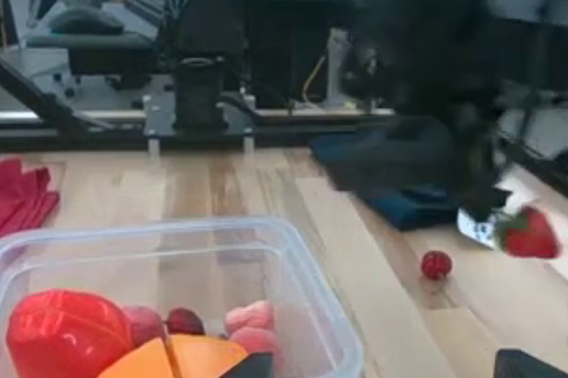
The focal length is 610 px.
**Suppose each object is pasted where the other one was. Is the strawberry at pixel <527, 240> now to the left or right of the small red ball at pixel <435, 262>?**
left

**Would placing the red tomato at pixel <70, 328> require less free space than placing the strawberry at pixel <527, 240>?**
no

**If the red tomato at pixel <70, 328> and the small red ball at pixel <435, 262> swapped places, would the red tomato at pixel <70, 328> end up farther from the camera than it is now?**
yes

**After turning the picture upside down, would the small red ball at pixel <435, 262> end up nearer the bottom edge than the red tomato at pixel <70, 328>?**
yes

**If an object sitting exactly at the photo's centre swapped places with the small red ball at pixel <435, 262>, which way would the small red ball at pixel <435, 262> move, right or left?**
left

**Were the two exactly the same model, which would appear bigger in this gripper's view, the small red ball at pixel <435, 262> or the red tomato at pixel <70, 328>?**
the red tomato

